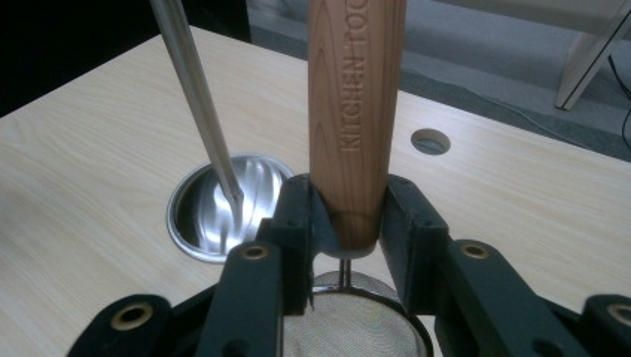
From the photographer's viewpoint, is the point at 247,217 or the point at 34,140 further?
the point at 34,140

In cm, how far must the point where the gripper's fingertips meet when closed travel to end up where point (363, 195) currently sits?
2.1

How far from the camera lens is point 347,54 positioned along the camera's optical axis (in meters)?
0.079

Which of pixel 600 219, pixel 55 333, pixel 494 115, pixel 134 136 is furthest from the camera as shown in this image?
pixel 494 115

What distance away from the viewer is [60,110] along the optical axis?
472mm

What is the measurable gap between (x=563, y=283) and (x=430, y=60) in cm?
199.4

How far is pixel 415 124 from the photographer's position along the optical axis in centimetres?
43.3

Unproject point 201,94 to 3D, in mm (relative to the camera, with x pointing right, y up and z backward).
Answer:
(-86, 64, -246)

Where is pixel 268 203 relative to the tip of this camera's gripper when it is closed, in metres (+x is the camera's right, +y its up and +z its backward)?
(-0.059, -0.020, -0.239)

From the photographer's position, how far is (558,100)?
172.7cm

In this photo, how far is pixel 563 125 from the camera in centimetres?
164.8

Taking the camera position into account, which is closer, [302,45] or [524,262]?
[524,262]

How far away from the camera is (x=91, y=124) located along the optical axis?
0.453 meters

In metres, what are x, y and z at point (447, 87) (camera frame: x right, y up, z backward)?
(0.762, 0.525, -1.858)

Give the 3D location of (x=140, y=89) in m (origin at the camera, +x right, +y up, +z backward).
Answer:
(-0.270, 0.137, -0.499)

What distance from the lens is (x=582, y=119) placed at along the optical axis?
1674 millimetres

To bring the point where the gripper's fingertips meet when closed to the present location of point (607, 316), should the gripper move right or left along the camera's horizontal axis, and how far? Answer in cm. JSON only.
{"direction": "right", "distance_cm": 4.2}

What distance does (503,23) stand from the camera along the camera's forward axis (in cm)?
230.9

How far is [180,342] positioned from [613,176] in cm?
48.1

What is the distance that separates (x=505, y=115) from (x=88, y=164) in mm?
1860

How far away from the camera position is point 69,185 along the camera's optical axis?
0.384m

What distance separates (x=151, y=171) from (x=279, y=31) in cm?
196.3

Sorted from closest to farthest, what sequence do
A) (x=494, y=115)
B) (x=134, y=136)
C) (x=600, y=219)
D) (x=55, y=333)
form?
(x=55, y=333)
(x=600, y=219)
(x=134, y=136)
(x=494, y=115)

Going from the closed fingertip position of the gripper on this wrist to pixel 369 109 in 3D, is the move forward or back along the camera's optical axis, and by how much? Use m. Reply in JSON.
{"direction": "back", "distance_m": 0.029}

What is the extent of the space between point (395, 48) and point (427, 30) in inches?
99.45

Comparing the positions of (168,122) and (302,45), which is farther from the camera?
(302,45)

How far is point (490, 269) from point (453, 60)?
89.03 inches
